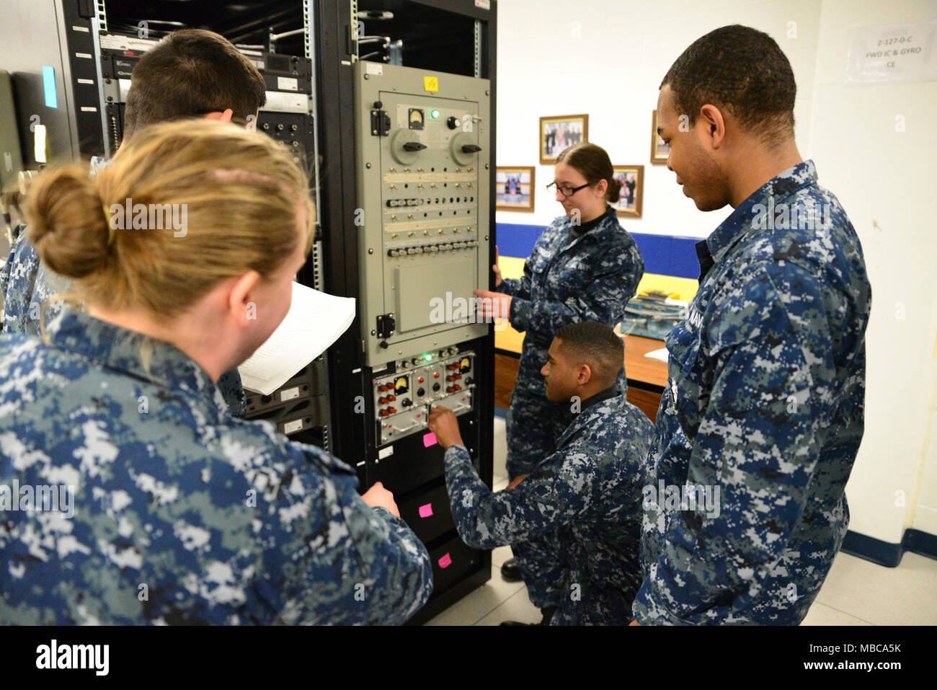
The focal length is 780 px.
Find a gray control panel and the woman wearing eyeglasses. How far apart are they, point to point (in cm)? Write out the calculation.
Gray control panel: at (422, 208), depth ≈ 243.1 cm
Woman wearing eyeglasses: at (562, 293), depth ≈ 285.8 cm
Offset in the image plane ≈ 54.1 cm
Depth offset = 285.8 - 243.1 = 42.7 cm
Distance = sqrt(offset in the image plane^2 + depth offset^2) = sqrt(54.1^2 + 42.7^2) = 68.9 cm
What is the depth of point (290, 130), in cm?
212.0
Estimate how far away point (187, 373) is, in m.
1.15
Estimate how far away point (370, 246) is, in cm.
230.5
